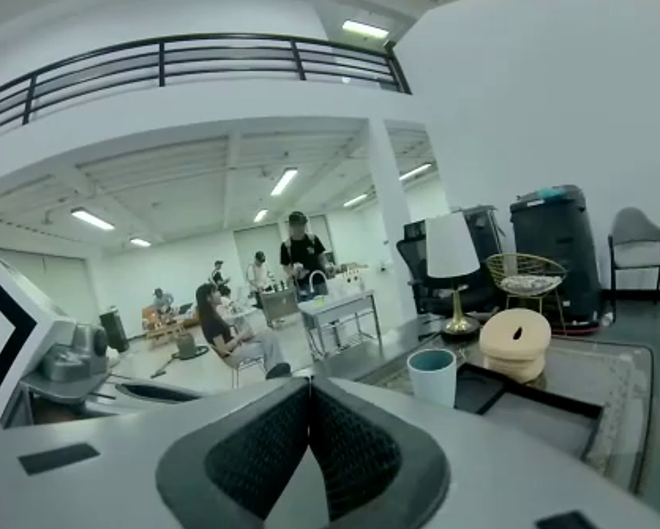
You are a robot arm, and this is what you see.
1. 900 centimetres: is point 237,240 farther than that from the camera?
no
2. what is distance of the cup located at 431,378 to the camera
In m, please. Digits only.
0.346
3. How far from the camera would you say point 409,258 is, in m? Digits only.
2.095
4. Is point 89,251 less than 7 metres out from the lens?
yes
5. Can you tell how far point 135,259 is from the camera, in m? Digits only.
4.396
